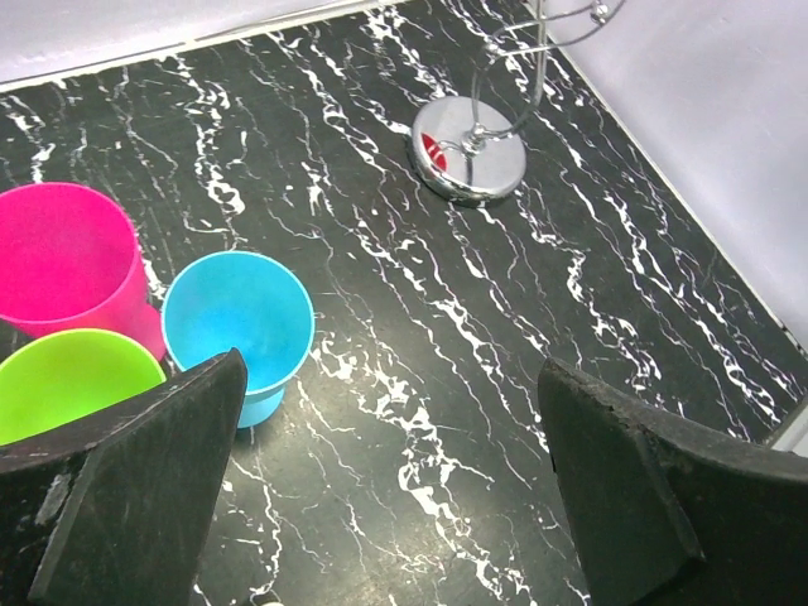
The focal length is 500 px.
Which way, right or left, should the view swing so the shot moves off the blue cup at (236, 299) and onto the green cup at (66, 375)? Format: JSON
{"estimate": "left"}
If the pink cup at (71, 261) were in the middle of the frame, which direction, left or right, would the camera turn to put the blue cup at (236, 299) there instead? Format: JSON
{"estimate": "right"}
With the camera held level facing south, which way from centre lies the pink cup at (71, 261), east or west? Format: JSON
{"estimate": "east"}
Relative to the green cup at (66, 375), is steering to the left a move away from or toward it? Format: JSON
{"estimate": "toward"}
